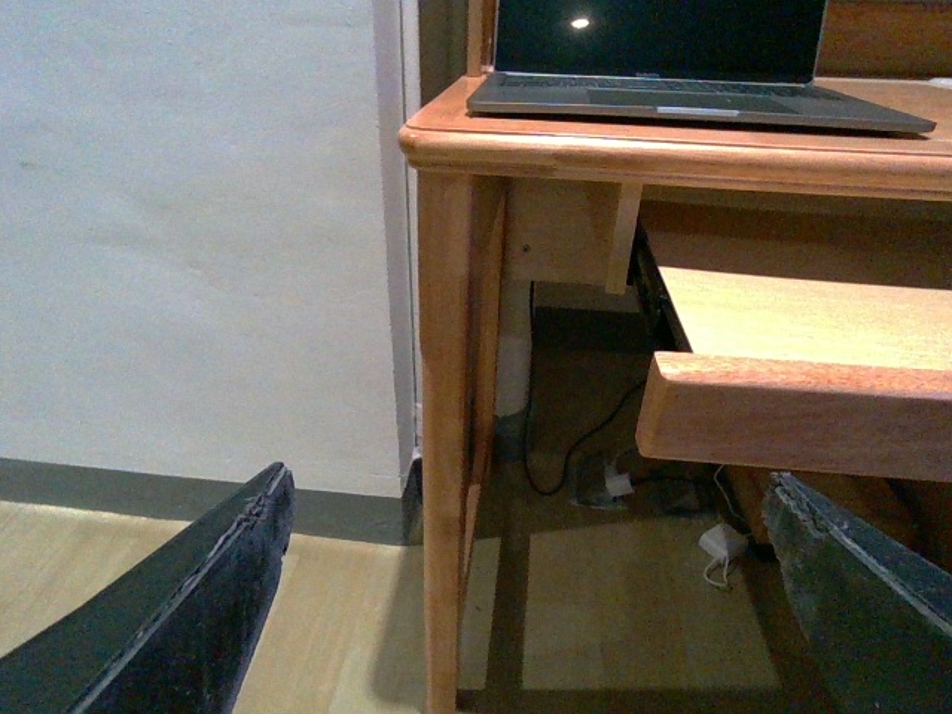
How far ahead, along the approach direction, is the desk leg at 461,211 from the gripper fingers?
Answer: 325 millimetres
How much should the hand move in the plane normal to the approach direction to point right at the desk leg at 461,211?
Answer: left by 18 millimetres, down by 42 millimetres
